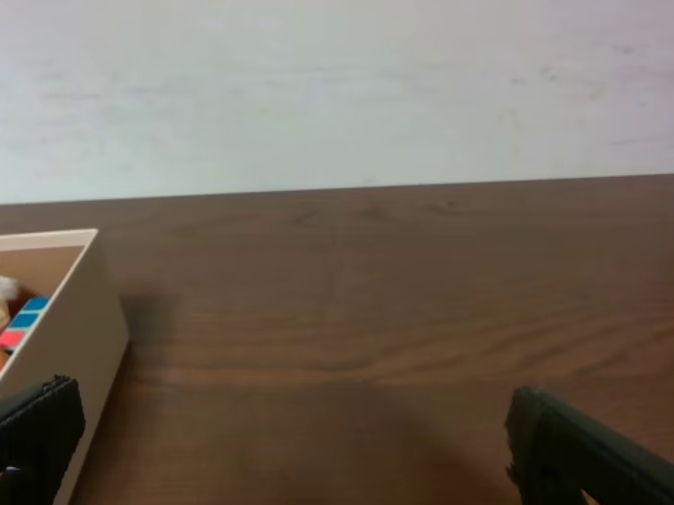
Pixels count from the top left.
Q: Along the gripper's pointing direction, how far is the fingertip plane from the box located at (75,341), in cm? Just the number.
A: 15.2
Q: Relative to the hand, does the box located at (75,341) fall on the left or right?
A: left
